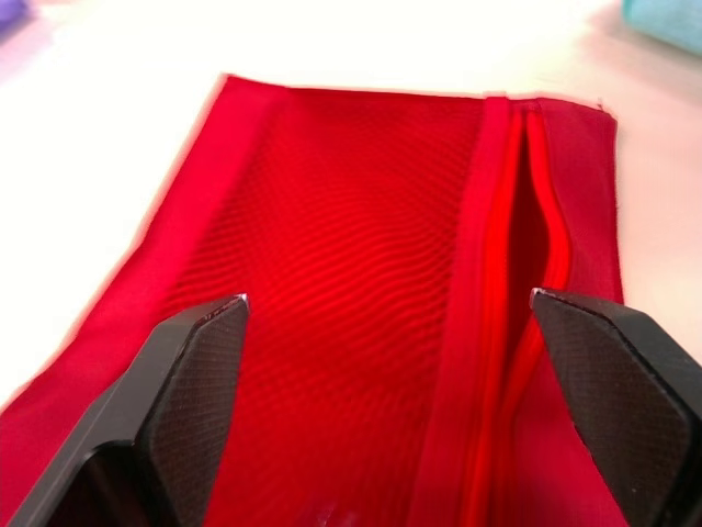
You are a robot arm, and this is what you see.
(1) Compare the depth of the spot at <514, 111> and the spot at <347, 488>. Which is farther? Use a full sentence.
Solution: Measured from the camera, the farther of the spot at <514, 111> and the spot at <347, 488> is the spot at <514, 111>.
(2) Tell me the distance from the camera to the spot at <384, 141>. Use millimeters. Tell me briefly.
Solution: The spot at <384, 141> is at a depth of 176 millimetres.
(3) Which is closest to the camera between the spot at <455, 109> and the spot at <316, 356>? Use a full sentence.
Solution: Measured from the camera, the closer of the spot at <455, 109> and the spot at <316, 356> is the spot at <316, 356>.
(4) If you measured straight from the spot at <482, 134> to the spot at <309, 134> with a ruler, what would you get in millimeters? Reply in plain English.
Solution: Straight-line distance, the spot at <482, 134> to the spot at <309, 134>: 73 millimetres.
(5) From this vantage point, how far off is the spot at <309, 134> in millimeters? Use a full sentence.
Solution: Measured from the camera, the spot at <309, 134> is 187 millimetres away.
